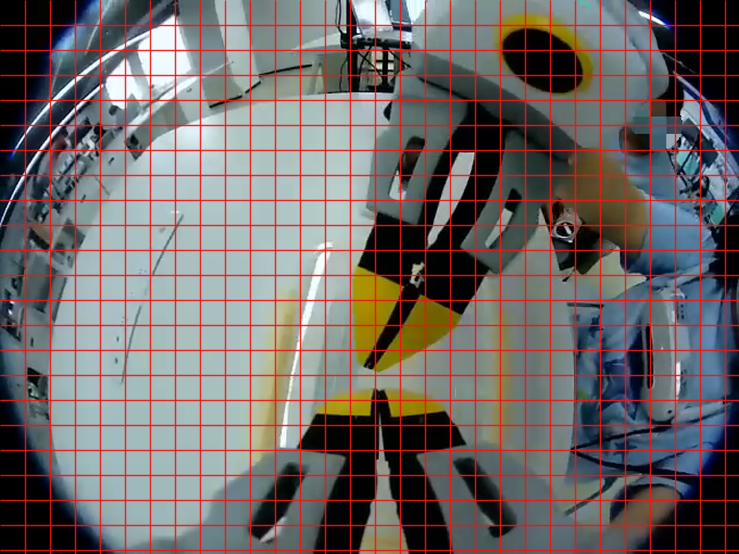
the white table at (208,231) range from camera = 11.3 in
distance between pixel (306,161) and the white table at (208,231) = 7.3 in
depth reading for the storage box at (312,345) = 8.5 in
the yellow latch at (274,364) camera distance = 8.1 in
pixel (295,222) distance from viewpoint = 11.2 in
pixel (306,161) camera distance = 13.6 in
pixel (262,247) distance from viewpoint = 10.6 in
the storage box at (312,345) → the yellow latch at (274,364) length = 1.7 in
